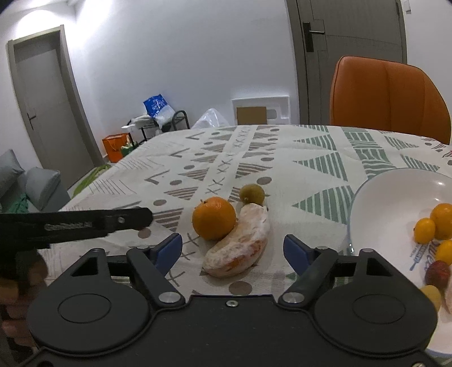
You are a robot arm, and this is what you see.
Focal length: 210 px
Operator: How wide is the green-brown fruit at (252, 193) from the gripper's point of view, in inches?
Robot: 1.2 in
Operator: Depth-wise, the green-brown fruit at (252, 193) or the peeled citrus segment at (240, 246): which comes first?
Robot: the peeled citrus segment
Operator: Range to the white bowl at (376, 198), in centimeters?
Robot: 17.0 cm
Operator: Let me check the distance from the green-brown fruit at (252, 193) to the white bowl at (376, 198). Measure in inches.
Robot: 5.1 in
